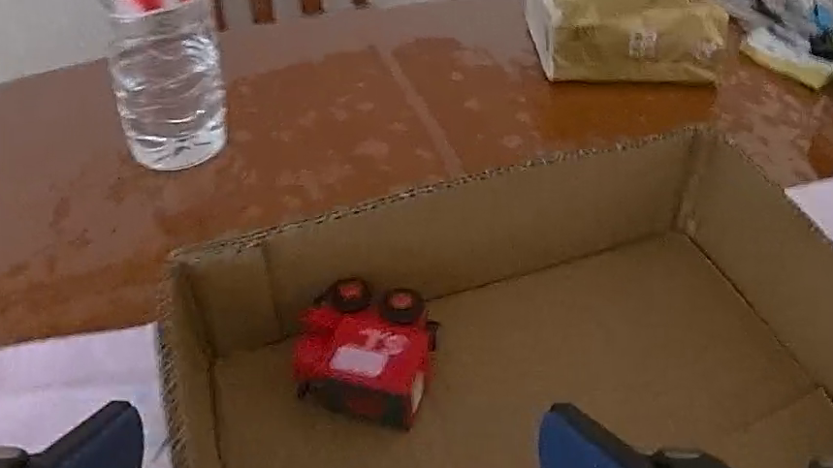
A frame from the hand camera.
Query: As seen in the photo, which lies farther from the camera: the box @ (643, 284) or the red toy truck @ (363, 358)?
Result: The box.
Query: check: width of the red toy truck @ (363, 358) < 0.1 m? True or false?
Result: True.
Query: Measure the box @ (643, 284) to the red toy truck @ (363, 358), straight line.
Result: 0.145 m.
